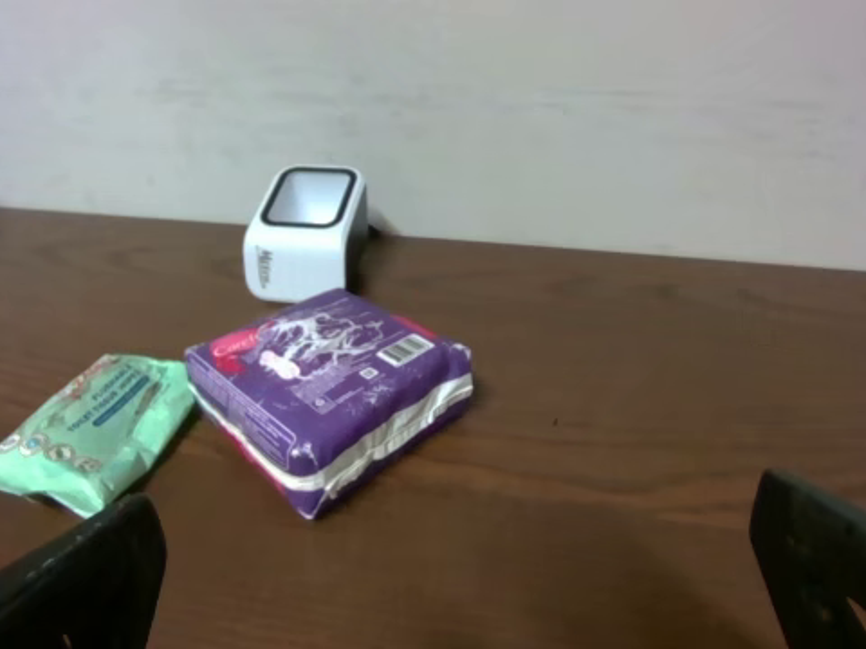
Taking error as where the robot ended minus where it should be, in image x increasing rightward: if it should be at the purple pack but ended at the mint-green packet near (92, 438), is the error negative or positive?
negative
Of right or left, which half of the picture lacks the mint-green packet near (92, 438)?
right
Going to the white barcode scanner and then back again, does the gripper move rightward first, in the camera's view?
no
